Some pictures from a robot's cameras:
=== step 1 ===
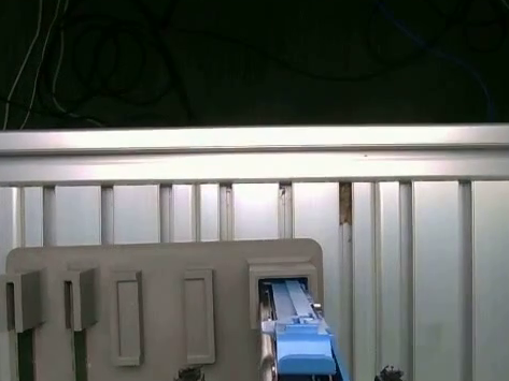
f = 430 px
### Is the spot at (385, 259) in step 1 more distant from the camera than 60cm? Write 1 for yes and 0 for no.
0

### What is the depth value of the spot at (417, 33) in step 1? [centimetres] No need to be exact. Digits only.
112

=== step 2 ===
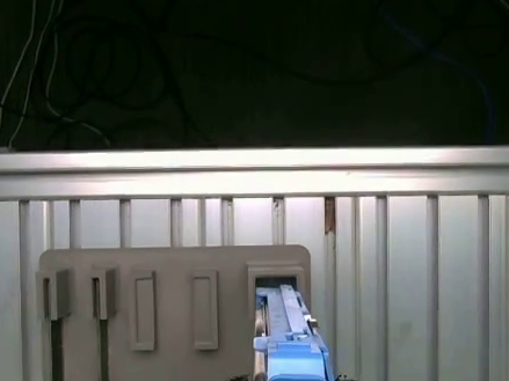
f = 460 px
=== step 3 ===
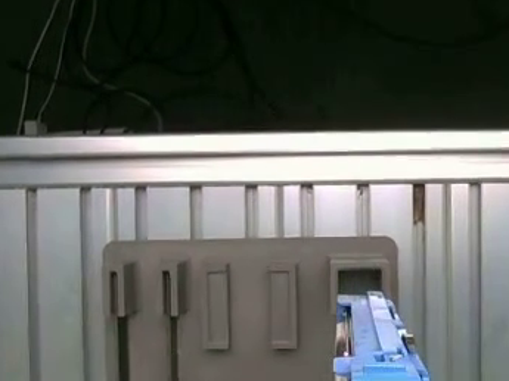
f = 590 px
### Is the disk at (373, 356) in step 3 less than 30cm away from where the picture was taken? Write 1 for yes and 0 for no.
1

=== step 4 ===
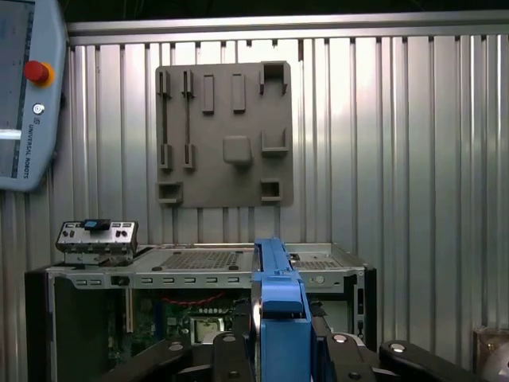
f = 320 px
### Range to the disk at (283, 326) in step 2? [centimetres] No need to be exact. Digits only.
18

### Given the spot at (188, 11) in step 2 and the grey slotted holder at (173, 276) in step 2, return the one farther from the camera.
spot at (188, 11) in step 2

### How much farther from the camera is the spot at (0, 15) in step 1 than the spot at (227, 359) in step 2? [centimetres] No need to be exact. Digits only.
82

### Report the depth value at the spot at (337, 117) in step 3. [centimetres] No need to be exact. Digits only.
124

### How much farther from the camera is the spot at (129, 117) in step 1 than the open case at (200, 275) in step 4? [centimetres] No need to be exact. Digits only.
82

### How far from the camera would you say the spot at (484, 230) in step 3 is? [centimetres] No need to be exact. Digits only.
40

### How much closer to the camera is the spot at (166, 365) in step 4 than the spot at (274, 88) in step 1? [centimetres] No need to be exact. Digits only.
103

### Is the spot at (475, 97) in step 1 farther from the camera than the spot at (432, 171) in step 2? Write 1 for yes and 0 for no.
1

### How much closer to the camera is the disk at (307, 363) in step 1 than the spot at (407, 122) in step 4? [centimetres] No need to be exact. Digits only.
36

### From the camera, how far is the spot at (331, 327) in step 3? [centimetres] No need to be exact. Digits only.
40

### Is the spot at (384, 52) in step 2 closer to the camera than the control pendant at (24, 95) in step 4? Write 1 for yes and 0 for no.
0

